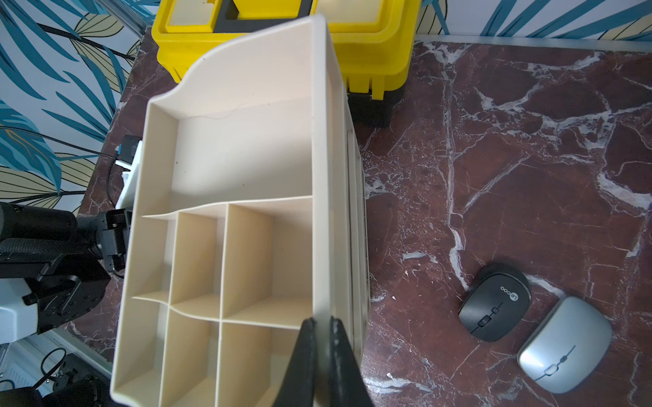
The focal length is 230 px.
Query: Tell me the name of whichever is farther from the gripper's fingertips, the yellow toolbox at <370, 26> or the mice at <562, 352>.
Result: mice
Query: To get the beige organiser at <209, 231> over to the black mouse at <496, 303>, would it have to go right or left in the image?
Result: right
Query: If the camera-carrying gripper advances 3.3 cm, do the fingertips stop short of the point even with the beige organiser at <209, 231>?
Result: yep
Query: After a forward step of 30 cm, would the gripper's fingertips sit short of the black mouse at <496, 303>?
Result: nope
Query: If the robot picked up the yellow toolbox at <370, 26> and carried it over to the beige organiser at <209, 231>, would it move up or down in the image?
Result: down
